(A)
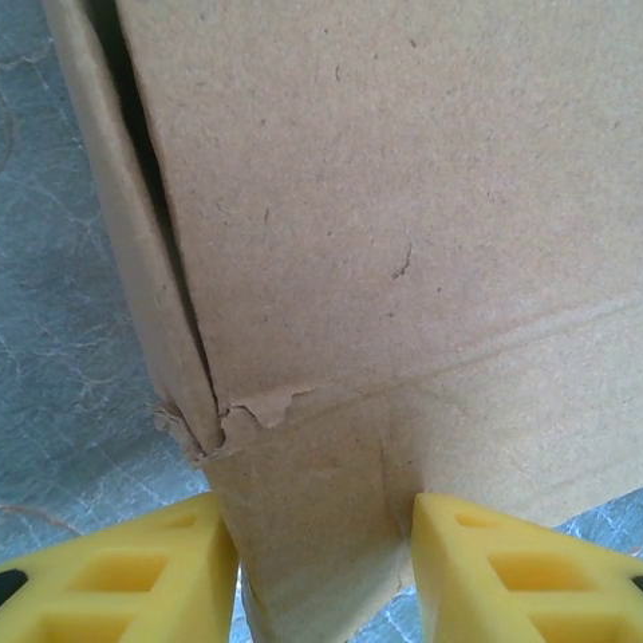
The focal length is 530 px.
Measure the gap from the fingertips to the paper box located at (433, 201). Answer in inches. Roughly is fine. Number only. 2
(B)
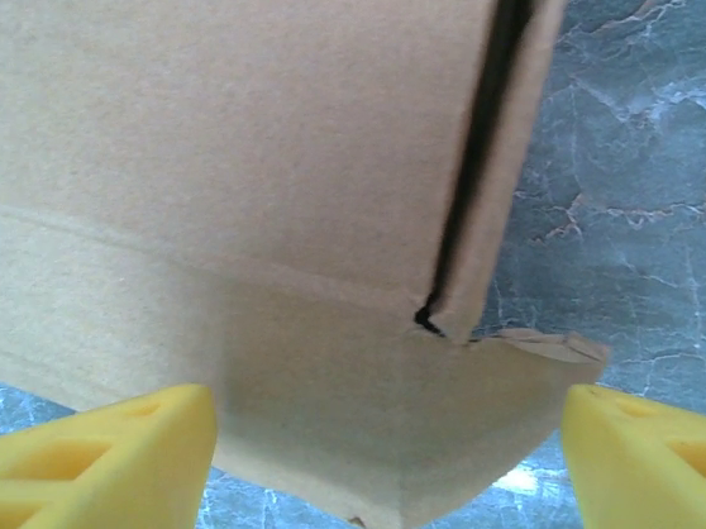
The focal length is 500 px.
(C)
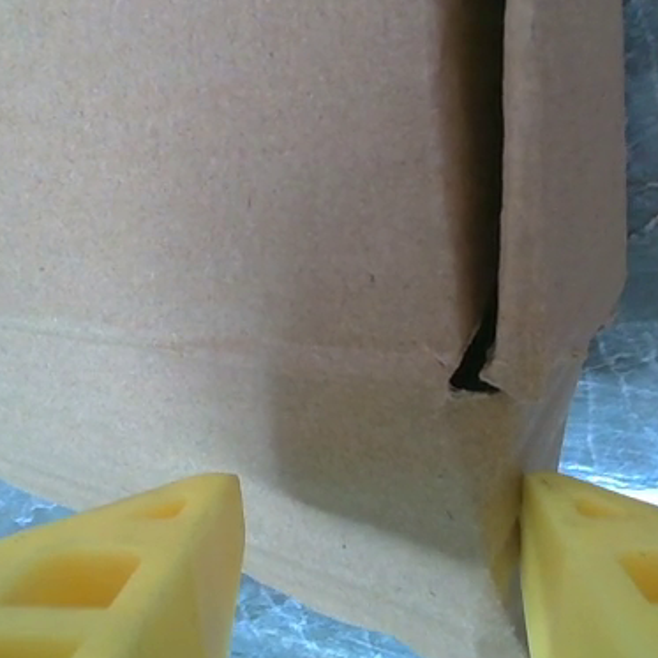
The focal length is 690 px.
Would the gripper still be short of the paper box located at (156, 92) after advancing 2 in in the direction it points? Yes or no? no
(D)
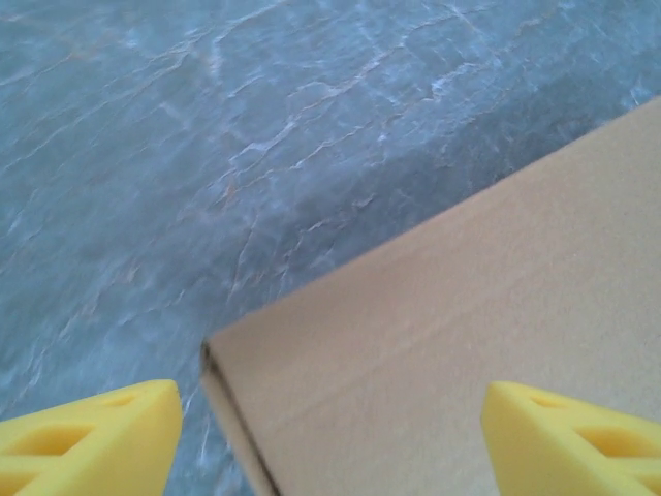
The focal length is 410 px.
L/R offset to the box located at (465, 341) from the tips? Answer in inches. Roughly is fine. right 2
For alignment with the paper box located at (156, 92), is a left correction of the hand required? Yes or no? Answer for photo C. yes
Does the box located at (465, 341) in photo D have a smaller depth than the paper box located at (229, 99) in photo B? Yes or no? no
